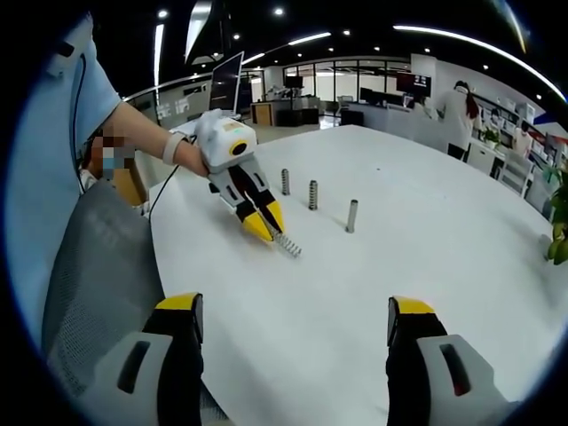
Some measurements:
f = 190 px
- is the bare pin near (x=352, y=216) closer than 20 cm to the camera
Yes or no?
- no
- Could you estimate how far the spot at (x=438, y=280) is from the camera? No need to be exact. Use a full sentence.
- The camera's distance to the spot at (x=438, y=280) comes out to 21 cm.
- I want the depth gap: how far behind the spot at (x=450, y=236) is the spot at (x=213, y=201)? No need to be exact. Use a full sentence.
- The spot at (x=213, y=201) is more remote from the camera than the spot at (x=450, y=236) by 14 cm.
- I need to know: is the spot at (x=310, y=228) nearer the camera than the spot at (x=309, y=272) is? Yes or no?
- no
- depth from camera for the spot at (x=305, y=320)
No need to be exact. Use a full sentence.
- From the lens, the spot at (x=305, y=320) is about 19 cm away.
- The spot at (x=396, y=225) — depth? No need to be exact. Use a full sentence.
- Relative to the camera, the spot at (x=396, y=225) sits at a depth of 31 cm.
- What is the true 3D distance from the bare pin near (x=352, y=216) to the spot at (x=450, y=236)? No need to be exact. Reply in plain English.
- Straight-line distance, the bare pin near (x=352, y=216) to the spot at (x=450, y=236): 22 cm.
